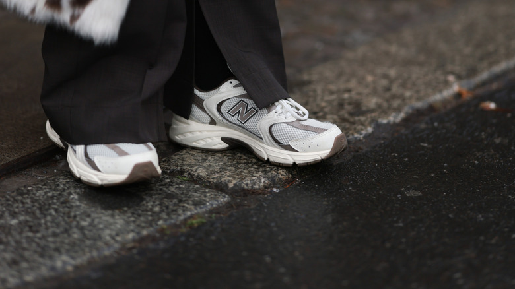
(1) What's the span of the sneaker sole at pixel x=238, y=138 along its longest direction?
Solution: 0.27 meters
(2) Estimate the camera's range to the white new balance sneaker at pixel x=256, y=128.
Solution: 1.21 meters
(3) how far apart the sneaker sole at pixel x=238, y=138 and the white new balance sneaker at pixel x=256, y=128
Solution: 0.05 meters
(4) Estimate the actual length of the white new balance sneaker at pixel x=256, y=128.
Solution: 0.26 meters
